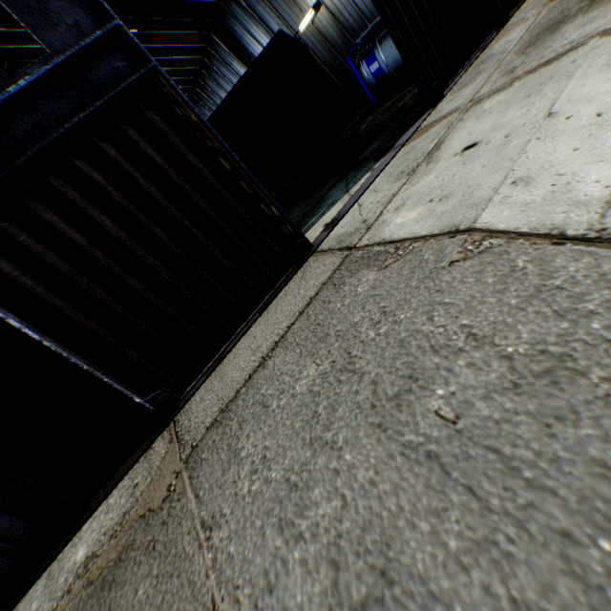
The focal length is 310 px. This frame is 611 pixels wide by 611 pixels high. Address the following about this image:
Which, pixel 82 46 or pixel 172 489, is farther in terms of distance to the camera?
pixel 82 46

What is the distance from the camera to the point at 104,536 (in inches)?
173

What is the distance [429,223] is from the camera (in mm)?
4316

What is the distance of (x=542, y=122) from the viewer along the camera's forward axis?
414cm

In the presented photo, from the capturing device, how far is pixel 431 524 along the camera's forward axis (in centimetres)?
204

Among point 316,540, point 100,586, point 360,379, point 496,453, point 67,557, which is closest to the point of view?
point 496,453

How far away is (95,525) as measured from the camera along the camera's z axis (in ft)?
15.8

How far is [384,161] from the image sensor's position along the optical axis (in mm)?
7941

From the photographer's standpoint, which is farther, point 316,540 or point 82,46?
point 82,46

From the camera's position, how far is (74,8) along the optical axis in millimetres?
4754

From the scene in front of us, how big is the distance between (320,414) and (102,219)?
4.81 metres

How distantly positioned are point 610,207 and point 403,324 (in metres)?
2.22

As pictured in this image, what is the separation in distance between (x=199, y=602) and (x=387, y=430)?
2.14 m

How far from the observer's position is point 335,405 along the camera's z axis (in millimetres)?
3082

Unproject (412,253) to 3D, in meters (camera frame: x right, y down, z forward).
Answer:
(1.43, -0.69, 4.07)

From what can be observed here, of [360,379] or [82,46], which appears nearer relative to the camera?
[360,379]

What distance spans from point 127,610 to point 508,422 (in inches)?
158

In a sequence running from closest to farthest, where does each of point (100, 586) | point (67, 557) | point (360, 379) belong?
point (360, 379), point (100, 586), point (67, 557)

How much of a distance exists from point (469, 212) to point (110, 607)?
6.07 meters

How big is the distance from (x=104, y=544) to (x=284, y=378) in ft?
11.3

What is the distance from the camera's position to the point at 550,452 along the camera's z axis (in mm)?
1956

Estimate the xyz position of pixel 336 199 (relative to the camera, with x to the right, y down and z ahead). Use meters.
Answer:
(0.90, -3.07, 8.82)

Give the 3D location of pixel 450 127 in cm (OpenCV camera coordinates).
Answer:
(308, -380, 651)
